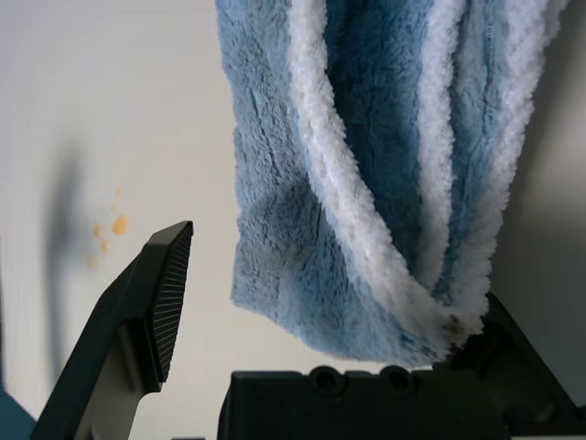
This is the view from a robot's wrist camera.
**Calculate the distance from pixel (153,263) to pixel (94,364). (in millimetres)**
29 millimeters

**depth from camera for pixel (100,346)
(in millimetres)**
72 millimeters

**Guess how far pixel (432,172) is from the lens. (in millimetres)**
96 millimeters

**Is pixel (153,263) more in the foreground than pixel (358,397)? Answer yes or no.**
No

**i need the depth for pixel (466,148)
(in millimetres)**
96 millimeters

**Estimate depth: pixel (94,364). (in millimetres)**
68 millimeters

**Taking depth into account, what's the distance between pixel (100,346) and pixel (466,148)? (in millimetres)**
99 millimeters

